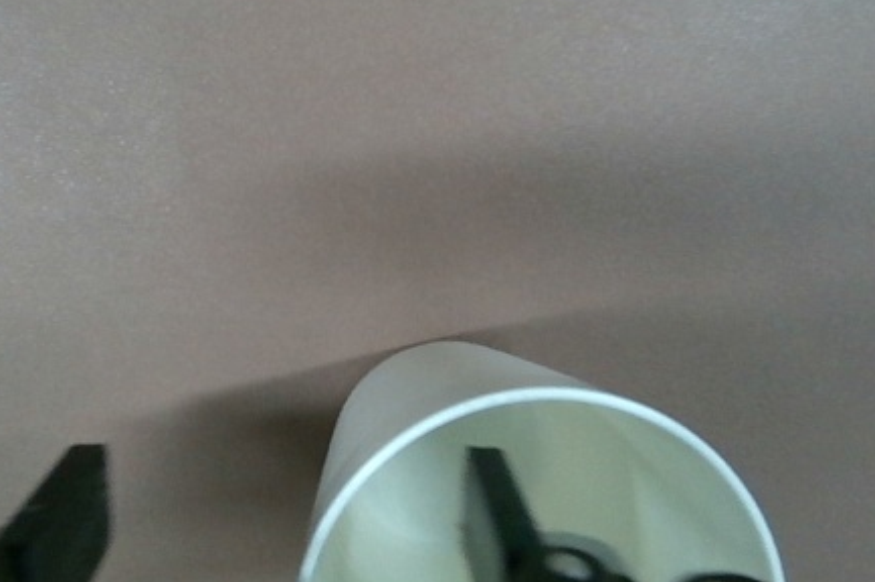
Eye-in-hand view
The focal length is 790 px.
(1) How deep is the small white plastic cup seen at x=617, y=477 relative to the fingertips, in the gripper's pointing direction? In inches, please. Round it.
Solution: 1
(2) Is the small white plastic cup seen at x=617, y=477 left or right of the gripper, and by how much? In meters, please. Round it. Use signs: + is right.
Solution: 0.08
